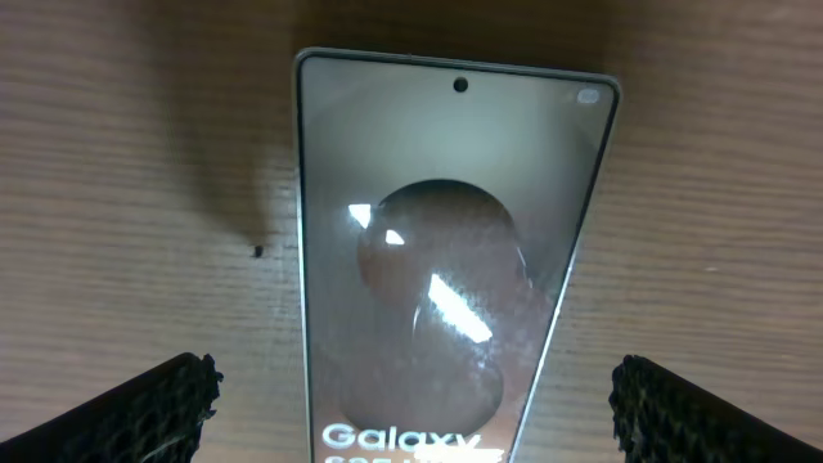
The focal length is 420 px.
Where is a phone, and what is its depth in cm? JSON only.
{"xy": [453, 147], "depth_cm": 10.2}
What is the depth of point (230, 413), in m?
0.152
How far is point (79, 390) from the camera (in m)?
0.143
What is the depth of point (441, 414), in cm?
14.5
